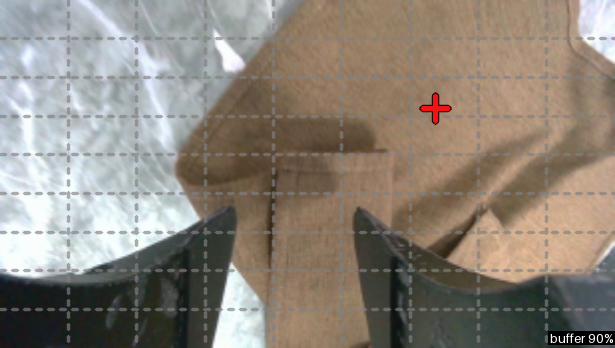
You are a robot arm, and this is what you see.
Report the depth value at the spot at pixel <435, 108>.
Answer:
20.8 centimeters.
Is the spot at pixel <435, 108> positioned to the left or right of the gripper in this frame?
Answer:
Right, no doubt.
